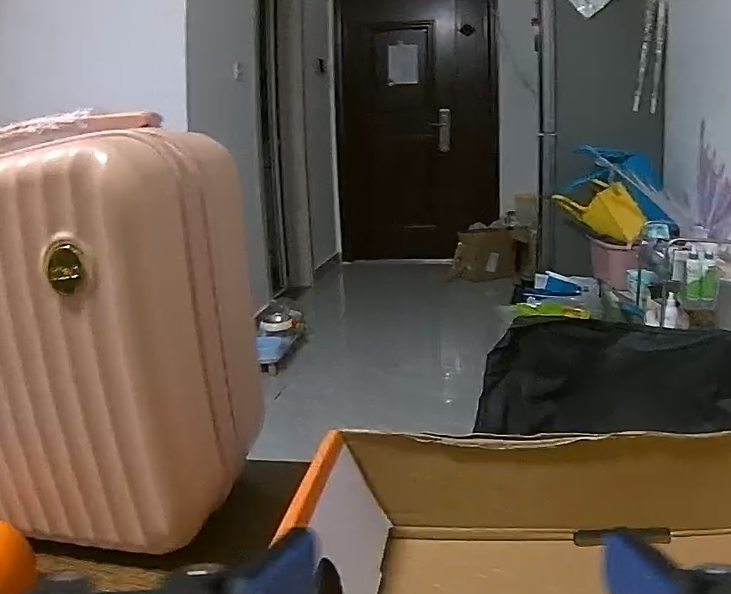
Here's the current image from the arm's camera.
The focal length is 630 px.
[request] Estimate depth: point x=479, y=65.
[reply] Roughly 427.6 centimetres from the viewpoint.
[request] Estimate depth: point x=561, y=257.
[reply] Roughly 283.8 centimetres from the viewpoint.
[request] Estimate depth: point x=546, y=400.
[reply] Roughly 104.6 centimetres from the viewpoint.
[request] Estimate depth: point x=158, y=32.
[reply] Roughly 238.7 centimetres from the viewpoint.
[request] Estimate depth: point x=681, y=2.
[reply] Roughly 211.5 centimetres from the viewpoint.
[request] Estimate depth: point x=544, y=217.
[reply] Roughly 280.7 centimetres from the viewpoint.
